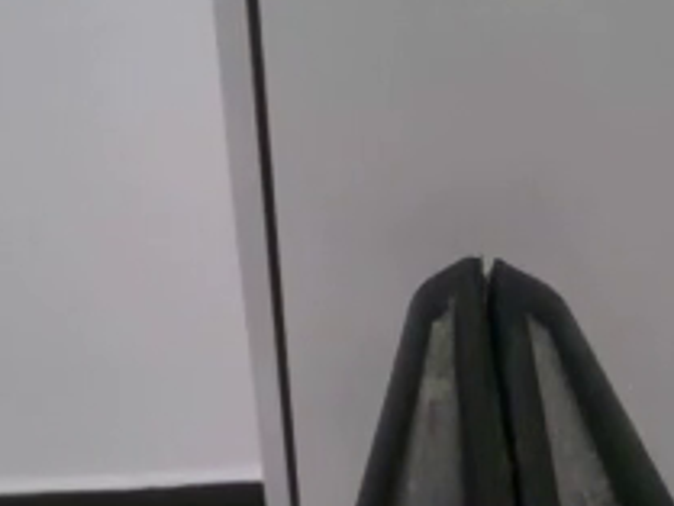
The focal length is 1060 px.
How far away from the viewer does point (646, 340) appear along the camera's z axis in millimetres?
352

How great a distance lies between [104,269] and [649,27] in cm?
42.8

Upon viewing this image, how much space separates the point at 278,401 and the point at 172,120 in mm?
286

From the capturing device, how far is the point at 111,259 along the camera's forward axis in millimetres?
645

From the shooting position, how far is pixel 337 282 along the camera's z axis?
0.33 meters

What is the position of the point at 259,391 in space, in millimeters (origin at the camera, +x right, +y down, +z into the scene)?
(-25, 46, 346)

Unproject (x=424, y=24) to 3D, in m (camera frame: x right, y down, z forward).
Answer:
(0.024, -0.060, 0.286)

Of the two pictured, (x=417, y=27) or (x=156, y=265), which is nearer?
(x=417, y=27)

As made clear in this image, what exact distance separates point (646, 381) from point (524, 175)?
0.10 meters

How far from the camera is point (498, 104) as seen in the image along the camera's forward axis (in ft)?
0.99

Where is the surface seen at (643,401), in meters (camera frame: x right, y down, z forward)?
(0.109, 0.053, 0.367)

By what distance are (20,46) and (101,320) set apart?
178 mm

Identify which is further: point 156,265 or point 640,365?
point 156,265

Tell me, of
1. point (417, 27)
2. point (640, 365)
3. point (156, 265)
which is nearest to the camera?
point (417, 27)

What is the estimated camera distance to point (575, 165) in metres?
0.31

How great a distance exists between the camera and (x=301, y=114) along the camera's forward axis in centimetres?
29.8

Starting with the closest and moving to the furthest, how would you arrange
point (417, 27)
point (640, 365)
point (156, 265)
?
point (417, 27) → point (640, 365) → point (156, 265)

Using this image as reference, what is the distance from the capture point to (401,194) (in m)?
0.31

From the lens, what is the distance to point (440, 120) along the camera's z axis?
30.2 centimetres

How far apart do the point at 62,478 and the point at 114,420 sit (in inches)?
2.53

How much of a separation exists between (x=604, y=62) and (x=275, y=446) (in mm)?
166

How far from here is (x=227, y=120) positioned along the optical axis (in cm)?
29.3

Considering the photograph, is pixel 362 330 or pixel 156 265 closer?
pixel 362 330
